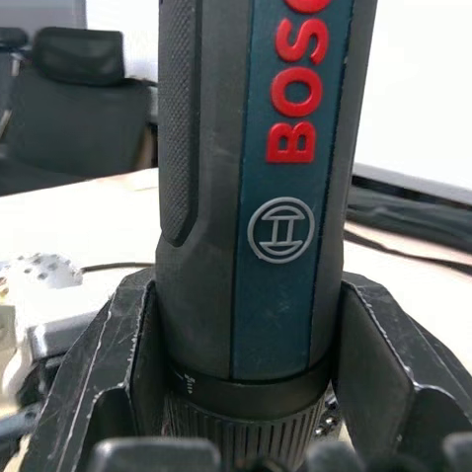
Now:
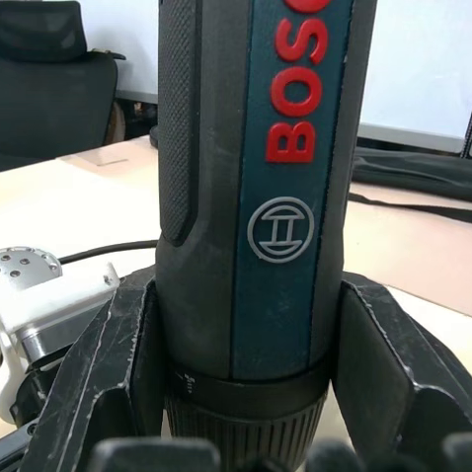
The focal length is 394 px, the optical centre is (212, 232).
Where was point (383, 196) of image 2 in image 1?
[401, 246]
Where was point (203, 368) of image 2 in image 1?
on the gripper
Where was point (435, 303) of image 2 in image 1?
hidden
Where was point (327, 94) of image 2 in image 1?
on the gripper
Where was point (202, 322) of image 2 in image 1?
on the gripper
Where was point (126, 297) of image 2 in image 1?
on the gripper
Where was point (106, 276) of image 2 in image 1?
hidden
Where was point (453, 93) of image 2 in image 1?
out of view
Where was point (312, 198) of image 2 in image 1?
on the gripper
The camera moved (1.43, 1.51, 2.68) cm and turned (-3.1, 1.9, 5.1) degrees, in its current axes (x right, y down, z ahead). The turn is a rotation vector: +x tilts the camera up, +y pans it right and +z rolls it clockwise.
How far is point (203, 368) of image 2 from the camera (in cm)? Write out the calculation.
In image 1: it moves with the camera, so can't triangulate
Depth by eye ≈ 7.2 cm
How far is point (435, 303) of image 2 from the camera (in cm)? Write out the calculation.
In image 1: hidden, so can't triangulate
Depth by eye ≈ 31.9 cm
